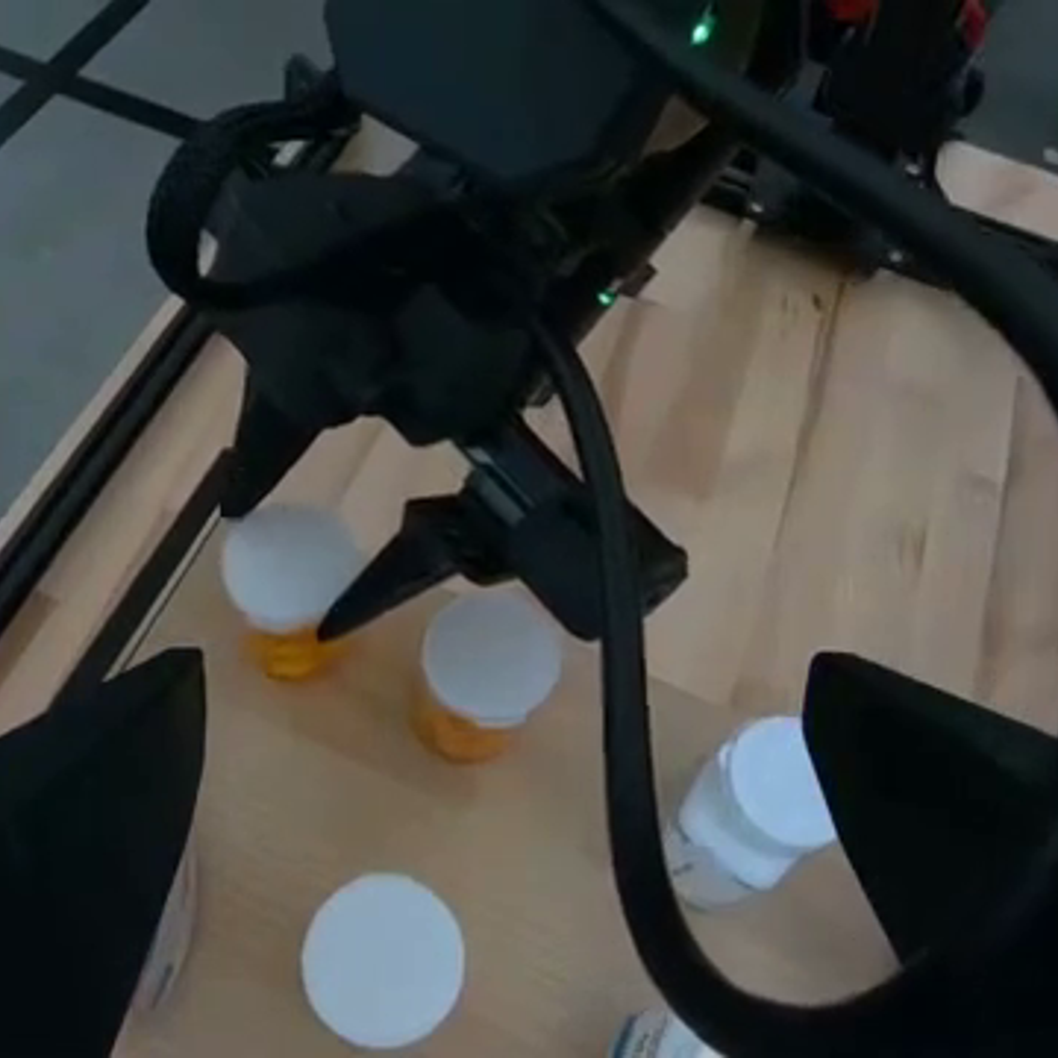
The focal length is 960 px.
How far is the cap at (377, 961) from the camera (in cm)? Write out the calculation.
Real span ≈ 4.3 cm
Opposite edges: (304, 961), (462, 961)
Apparent span = 462 − 304 = 158 px
Depth = focal length × real span ÷ apparent span = 960 × 4.3 ÷ 158 = 26.1 cm
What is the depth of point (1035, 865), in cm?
7.2
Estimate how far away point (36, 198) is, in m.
1.834
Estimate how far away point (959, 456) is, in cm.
65.0
